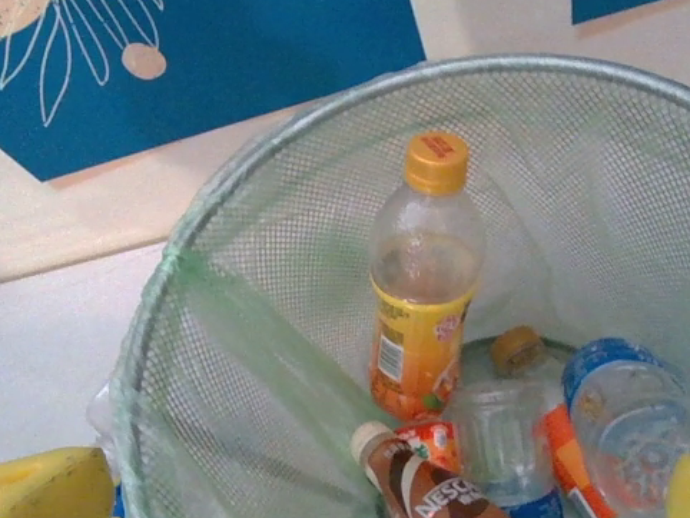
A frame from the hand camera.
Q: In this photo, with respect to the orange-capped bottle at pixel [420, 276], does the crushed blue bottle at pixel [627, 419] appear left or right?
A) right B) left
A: A)
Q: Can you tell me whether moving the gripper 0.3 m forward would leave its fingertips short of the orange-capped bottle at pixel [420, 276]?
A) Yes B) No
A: B)
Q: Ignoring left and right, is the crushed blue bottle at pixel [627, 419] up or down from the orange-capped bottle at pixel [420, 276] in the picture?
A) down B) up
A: A)
